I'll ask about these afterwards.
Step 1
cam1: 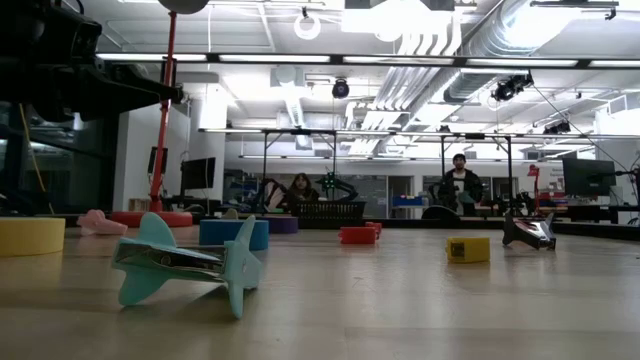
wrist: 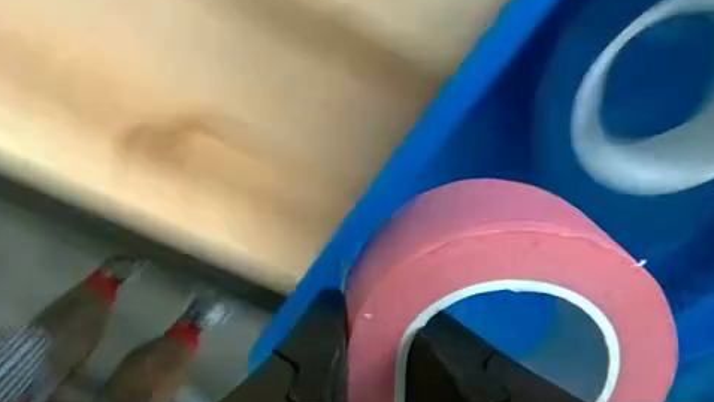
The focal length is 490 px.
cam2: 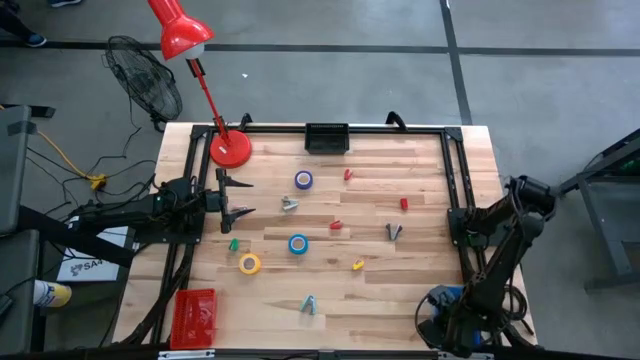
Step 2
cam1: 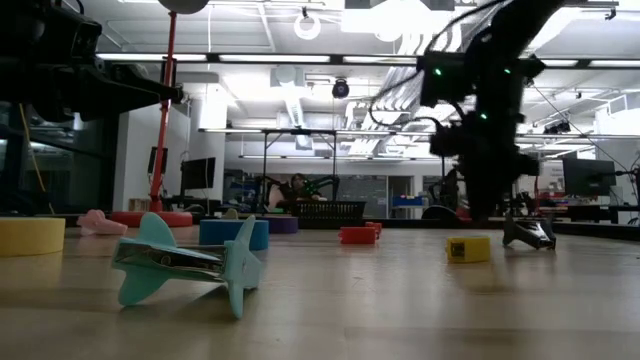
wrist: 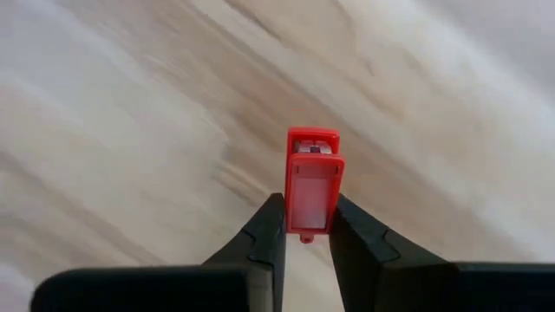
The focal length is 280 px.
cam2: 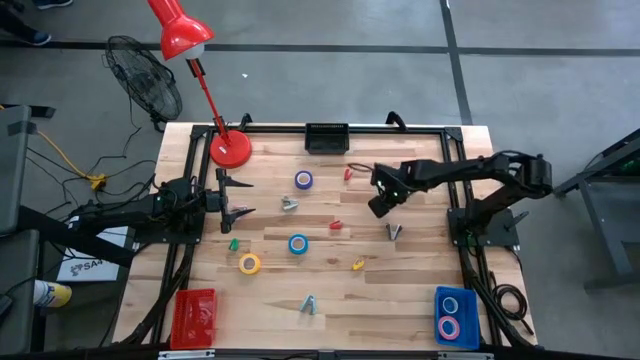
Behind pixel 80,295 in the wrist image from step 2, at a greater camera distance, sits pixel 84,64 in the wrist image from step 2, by 9.9 centimetres.
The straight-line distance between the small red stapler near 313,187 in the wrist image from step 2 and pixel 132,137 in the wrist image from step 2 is 10.1 centimetres.
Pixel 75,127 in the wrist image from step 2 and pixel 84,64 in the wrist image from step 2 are 3.2 centimetres apart.
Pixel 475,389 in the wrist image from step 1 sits 6.3 centimetres from the camera.
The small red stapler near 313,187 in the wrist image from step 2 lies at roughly 8.9 centimetres from the camera.
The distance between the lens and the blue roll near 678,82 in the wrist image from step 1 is 13.4 centimetres.
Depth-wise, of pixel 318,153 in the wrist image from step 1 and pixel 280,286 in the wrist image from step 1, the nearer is pixel 318,153 in the wrist image from step 1.
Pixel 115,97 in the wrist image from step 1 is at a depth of 15.9 centimetres.
